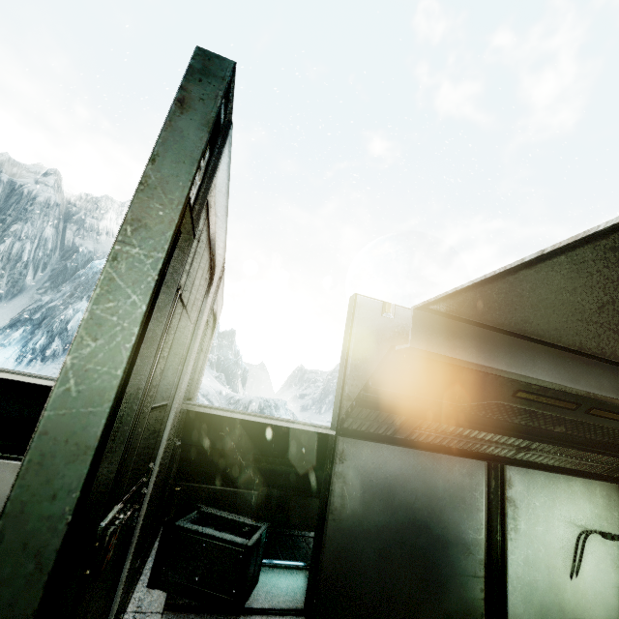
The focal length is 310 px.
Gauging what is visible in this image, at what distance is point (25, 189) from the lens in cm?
3253

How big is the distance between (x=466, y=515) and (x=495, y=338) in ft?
6.13

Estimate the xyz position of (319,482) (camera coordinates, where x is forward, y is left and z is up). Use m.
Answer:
(4.11, -0.13, -2.29)

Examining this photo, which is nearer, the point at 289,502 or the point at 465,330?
the point at 465,330

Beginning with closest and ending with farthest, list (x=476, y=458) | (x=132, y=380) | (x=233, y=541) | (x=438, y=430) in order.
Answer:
(x=132, y=380)
(x=233, y=541)
(x=438, y=430)
(x=476, y=458)

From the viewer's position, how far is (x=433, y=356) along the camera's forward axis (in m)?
2.07

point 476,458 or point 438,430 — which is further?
point 476,458

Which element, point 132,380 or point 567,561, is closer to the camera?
point 132,380

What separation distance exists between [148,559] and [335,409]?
84.4 inches

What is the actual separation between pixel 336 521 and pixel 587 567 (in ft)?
8.93

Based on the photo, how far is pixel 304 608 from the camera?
8.00 ft

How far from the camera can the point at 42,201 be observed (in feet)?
108

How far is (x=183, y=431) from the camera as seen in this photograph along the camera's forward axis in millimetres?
3416

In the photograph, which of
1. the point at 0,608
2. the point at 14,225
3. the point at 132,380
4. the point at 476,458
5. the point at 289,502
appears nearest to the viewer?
the point at 0,608

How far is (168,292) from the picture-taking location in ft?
3.74

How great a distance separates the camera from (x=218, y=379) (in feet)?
127

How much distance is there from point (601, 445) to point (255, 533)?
3.26 meters

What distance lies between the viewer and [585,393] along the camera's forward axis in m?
2.32

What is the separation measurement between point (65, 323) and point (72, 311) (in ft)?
4.03

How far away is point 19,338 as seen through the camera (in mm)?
24297

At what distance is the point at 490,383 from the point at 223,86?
2.46m

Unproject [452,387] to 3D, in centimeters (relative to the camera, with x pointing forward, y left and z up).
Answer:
(233, -107, -59)

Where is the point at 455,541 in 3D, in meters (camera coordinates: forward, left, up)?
(2.77, -1.30, -2.07)
